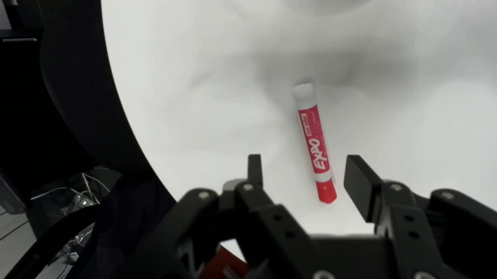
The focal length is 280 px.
pixel of the worktop	(186, 116)
can see the marker	Yes
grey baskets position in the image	Not in view
